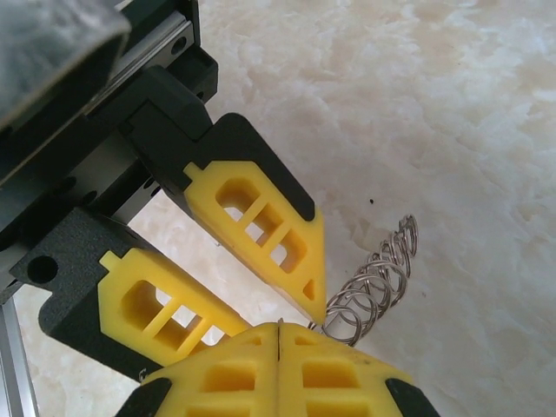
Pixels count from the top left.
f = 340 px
As seen in the photo, which lies farther from the camera: pixel x=461, y=388 or pixel x=315, y=117?
Pixel x=315, y=117.

In this picture, how far from the camera is pixel x=356, y=225?
~0.271 m.

Depth estimate for pixel x=199, y=90, please.
~0.121 m.

Can you measure pixel x=486, y=189 to pixel x=315, y=117?
~0.160 m.

Which is at less depth: pixel x=397, y=63 or pixel x=266, y=207?
Pixel x=266, y=207.

How far is pixel x=397, y=63 away from pixel x=266, y=207?
~0.309 m.

What distance separates pixel x=486, y=189 from the camera?
~0.264 m.

